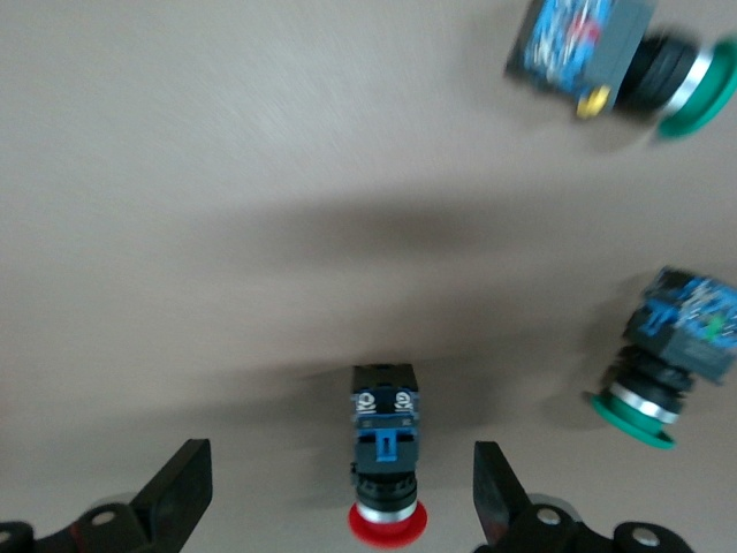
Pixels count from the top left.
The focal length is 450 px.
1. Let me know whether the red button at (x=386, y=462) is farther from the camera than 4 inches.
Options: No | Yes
Yes
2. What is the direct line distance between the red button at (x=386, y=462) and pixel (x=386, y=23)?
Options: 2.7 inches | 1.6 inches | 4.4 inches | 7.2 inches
7.2 inches
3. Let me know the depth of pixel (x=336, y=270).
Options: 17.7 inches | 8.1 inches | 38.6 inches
8.1 inches
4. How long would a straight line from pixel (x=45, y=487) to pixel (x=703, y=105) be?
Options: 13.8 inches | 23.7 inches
13.8 inches
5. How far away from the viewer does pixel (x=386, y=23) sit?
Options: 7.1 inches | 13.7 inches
7.1 inches
